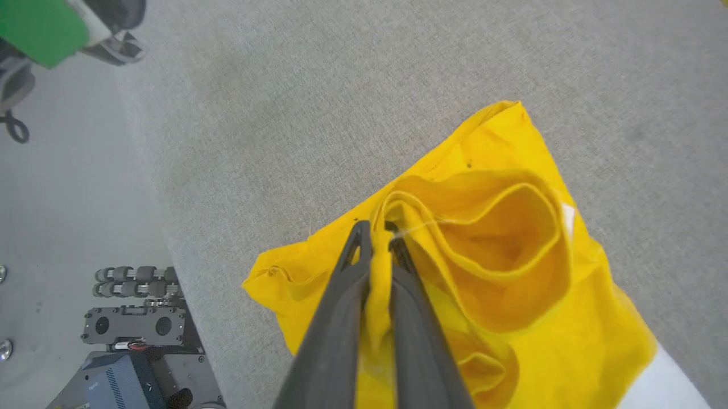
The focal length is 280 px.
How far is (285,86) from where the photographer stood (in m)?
0.211

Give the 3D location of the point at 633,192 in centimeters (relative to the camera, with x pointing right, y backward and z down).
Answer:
(15.1, -15.3, -0.6)

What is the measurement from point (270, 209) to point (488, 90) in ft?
0.538

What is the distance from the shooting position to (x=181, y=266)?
197mm

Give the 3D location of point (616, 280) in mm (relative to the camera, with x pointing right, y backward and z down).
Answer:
(130, -141, 40)

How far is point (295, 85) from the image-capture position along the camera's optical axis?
210mm

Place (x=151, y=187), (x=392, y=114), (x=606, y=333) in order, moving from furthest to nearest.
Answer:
(x=151, y=187), (x=392, y=114), (x=606, y=333)

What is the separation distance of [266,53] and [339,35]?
0.061m

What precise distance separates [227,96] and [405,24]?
0.148m

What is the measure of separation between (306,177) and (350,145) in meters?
0.036

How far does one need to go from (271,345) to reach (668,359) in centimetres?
20.8

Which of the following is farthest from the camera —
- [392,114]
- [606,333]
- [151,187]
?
[151,187]

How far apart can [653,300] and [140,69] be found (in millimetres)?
412

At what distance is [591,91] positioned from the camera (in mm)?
175

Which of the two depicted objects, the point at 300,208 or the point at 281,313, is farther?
the point at 300,208

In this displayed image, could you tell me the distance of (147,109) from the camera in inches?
9.46

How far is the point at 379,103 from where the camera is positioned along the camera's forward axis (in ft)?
0.630

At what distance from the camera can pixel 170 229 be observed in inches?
8.05

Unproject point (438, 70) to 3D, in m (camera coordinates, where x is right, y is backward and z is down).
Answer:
(0.051, -0.192, -0.091)

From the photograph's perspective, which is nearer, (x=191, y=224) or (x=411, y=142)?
(x=411, y=142)

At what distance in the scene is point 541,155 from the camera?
0.514ft

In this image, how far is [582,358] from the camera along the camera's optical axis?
124 millimetres

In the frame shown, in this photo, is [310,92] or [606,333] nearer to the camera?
[606,333]
